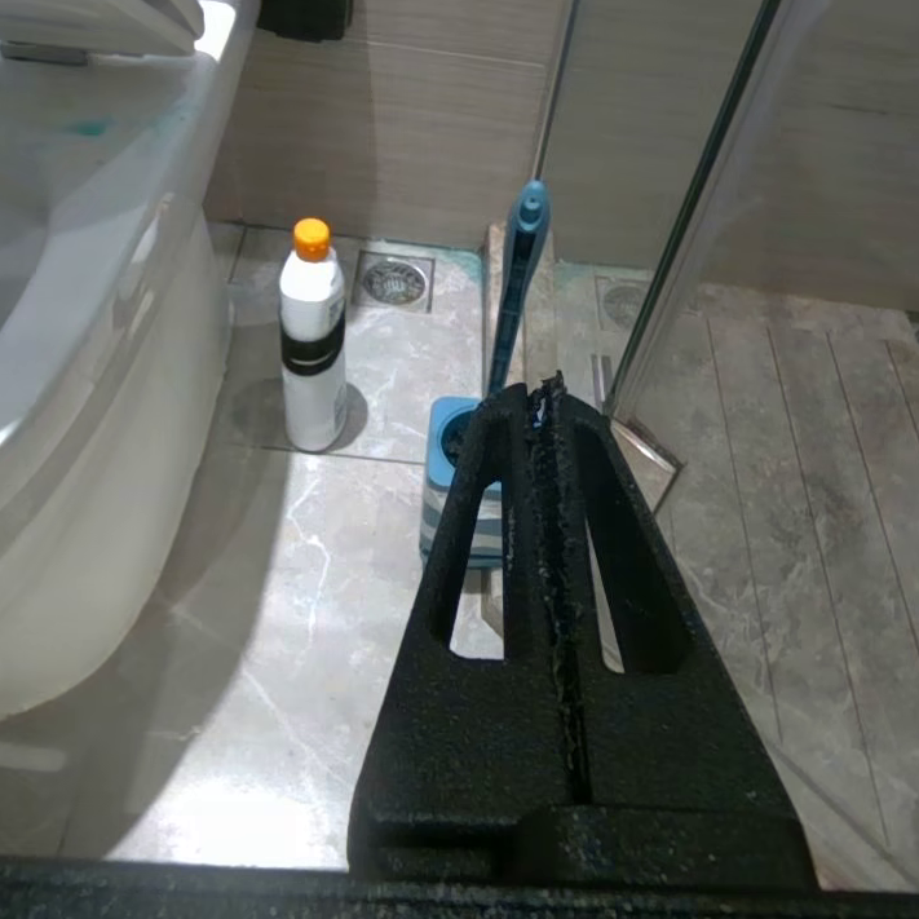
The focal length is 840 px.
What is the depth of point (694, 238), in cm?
44.3
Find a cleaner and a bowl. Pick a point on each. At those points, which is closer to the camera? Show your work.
Cleaner: at (310, 332), depth ≈ 77.1 cm
Bowl: at (9, 415), depth ≈ 43.2 cm
Compare the depths: 43.2 < 77.1
Answer: bowl
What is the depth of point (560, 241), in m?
1.05
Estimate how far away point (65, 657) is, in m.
0.68
